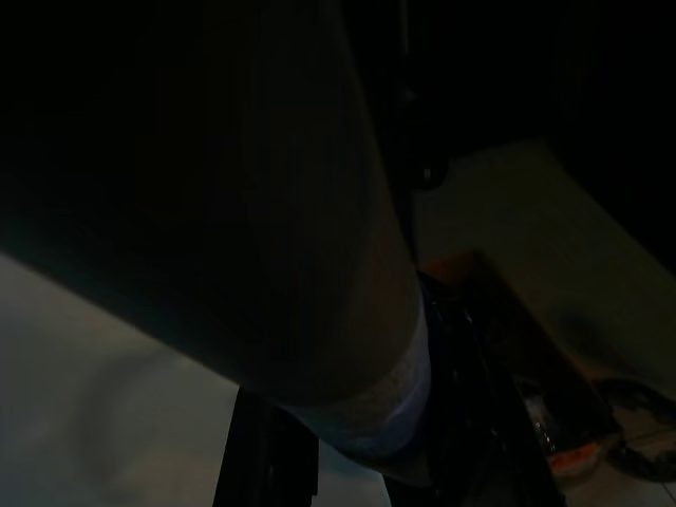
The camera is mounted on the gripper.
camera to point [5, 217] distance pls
1.3 inches
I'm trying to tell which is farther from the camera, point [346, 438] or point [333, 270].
point [346, 438]
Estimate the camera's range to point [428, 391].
2.5 inches
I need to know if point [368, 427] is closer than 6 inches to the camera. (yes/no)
yes
